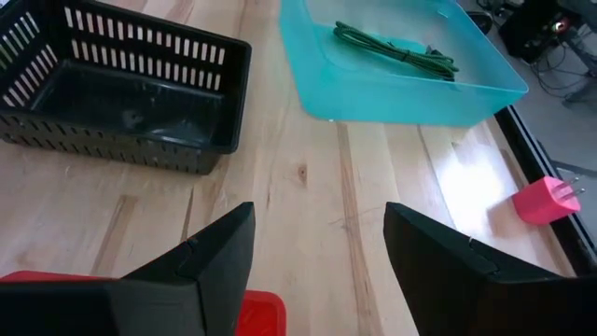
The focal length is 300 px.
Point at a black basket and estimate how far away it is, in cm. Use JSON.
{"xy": [123, 82], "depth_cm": 25.0}
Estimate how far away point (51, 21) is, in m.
0.217
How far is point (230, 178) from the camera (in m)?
0.233
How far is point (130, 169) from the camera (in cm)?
21.2
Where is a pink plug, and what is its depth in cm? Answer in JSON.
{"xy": [546, 201], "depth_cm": 29.0}
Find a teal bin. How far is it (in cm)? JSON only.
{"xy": [357, 87], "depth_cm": 26.7}
